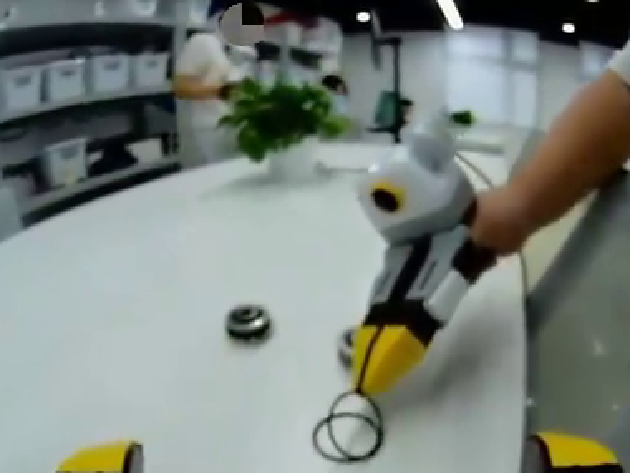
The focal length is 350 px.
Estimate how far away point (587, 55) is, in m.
3.30
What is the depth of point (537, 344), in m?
0.34
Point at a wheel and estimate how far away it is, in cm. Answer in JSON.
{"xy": [247, 319], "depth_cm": 31.0}
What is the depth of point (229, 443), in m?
0.21
